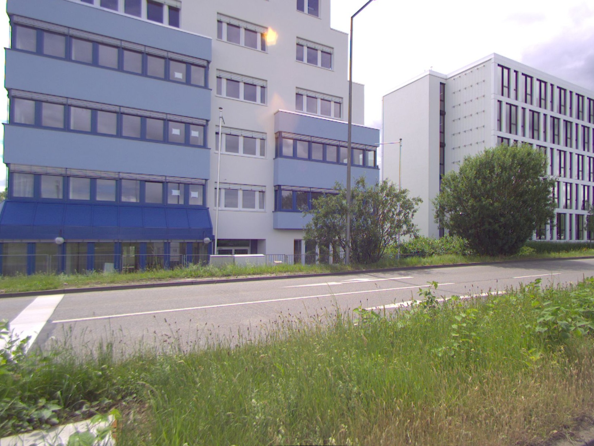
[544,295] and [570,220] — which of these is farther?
[570,220]

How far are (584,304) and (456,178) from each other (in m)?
18.5

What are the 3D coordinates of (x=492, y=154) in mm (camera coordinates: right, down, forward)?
(9894, -3312, 18097)

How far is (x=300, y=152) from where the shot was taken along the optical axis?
3238 centimetres

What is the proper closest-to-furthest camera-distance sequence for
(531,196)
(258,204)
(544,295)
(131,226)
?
(544,295) → (531,196) → (131,226) → (258,204)

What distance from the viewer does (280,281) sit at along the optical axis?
34.0 feet

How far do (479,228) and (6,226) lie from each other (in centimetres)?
2344

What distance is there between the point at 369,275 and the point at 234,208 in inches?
603

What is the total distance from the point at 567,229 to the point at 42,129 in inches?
2020

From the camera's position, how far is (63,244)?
62.9ft

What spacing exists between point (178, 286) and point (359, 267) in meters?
6.67

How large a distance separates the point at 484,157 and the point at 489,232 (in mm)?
3772

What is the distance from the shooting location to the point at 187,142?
23.1 metres

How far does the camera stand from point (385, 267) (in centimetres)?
1399

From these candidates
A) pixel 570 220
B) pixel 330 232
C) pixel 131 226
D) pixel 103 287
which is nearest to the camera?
pixel 103 287

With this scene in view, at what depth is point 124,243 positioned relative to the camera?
67.0 feet

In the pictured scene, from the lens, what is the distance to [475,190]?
57.4ft

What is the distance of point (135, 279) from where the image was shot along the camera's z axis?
33.1ft

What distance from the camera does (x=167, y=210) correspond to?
22144mm

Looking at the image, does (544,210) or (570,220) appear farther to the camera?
(570,220)

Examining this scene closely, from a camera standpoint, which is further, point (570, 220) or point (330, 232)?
point (570, 220)

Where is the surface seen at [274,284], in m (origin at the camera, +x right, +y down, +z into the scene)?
(-0.60, 1.58, 9.75)

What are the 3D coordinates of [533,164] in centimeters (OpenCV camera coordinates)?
(1179, -278, 1775)
